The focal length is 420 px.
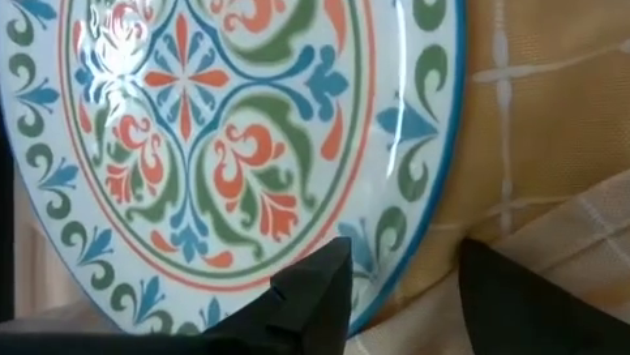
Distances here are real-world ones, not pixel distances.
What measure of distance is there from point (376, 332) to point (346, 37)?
0.261 ft

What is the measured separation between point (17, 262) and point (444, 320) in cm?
31.3

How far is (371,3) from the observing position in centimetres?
10.7

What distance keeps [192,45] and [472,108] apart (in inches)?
3.80

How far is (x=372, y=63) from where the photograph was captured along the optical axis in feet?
0.363

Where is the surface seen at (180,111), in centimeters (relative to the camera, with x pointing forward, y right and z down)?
(15.4, -4.7, -2.3)

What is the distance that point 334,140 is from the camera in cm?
12.0

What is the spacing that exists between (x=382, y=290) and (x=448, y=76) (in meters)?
0.057

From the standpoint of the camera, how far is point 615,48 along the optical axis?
0.084m

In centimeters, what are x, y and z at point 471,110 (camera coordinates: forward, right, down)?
(9.6, 3.7, -1.6)

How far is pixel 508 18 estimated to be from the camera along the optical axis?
9.2 cm

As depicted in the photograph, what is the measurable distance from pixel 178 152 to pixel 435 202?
0.324 ft

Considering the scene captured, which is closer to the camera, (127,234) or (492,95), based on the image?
(492,95)

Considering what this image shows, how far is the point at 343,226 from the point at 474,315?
4.3 cm

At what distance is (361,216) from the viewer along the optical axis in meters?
0.114

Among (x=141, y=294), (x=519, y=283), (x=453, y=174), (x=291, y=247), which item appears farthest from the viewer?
(x=141, y=294)

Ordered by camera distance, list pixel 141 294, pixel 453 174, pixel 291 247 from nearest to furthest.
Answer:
pixel 453 174 < pixel 291 247 < pixel 141 294

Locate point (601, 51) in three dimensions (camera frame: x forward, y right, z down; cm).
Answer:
(8.5, 6.2, -2.7)

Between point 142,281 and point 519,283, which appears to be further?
point 142,281

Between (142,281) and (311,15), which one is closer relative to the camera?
(311,15)

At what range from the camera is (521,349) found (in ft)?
0.223

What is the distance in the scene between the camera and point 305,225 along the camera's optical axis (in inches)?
5.06

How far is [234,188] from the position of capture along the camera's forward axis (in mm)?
146
